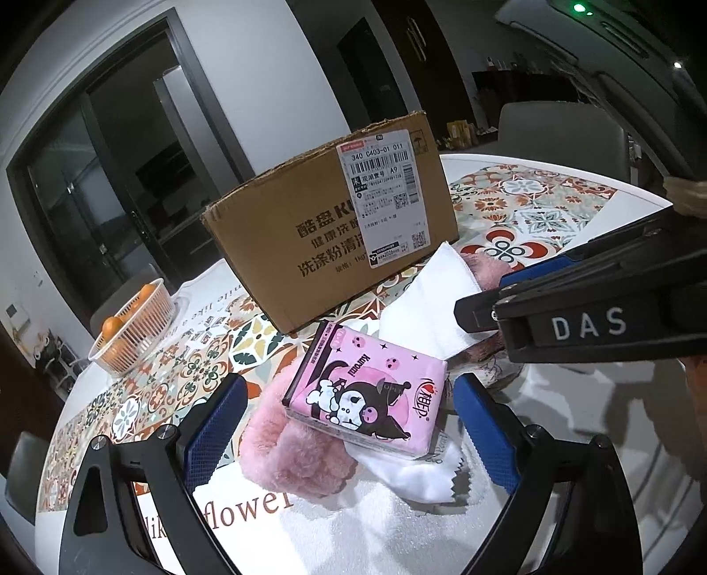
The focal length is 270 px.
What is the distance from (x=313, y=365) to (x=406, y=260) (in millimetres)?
187

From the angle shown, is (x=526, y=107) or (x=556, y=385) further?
(x=526, y=107)

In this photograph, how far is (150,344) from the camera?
1.378 feet

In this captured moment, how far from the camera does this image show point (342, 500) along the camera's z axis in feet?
0.427

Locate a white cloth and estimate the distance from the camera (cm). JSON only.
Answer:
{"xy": [431, 309], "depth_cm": 17.0}

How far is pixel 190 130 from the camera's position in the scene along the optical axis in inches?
45.09

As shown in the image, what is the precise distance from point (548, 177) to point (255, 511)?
57.9cm

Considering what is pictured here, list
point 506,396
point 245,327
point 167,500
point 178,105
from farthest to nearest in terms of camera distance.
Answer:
point 178,105 → point 245,327 → point 506,396 → point 167,500

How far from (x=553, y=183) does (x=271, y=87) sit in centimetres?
138.6

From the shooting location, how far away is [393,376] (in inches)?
4.82

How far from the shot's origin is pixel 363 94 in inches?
108.83

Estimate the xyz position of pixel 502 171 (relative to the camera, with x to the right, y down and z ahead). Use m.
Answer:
(0.291, -0.248, 0.420)

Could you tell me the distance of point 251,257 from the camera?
0.223m

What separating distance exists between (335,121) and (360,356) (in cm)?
151.2

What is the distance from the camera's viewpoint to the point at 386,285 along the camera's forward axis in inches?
11.01

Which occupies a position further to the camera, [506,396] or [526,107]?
[526,107]

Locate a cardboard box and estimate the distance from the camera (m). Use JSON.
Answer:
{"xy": [336, 239], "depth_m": 0.242}

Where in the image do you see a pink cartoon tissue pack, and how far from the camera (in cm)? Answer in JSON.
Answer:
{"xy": [367, 398], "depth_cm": 11.5}

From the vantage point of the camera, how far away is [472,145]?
199.6 cm

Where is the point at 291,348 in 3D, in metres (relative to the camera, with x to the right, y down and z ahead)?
(-0.057, 0.046, 0.260)
